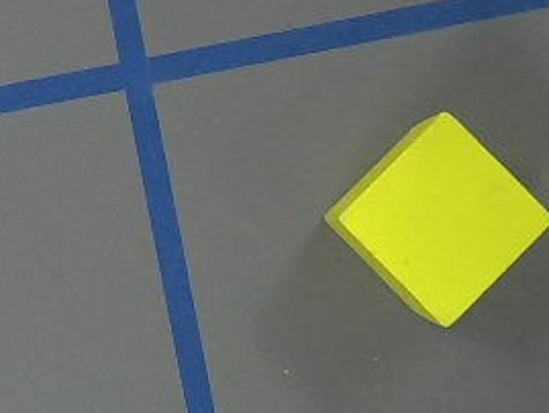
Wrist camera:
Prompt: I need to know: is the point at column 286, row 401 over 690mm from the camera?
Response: no

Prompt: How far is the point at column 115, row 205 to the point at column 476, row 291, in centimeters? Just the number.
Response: 13.2

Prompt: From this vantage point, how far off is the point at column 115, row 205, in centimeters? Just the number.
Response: 34.4

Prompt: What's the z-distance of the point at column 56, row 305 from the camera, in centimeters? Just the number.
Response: 34.3

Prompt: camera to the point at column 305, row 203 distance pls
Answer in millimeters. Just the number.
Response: 348

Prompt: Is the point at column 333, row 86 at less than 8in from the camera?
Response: no

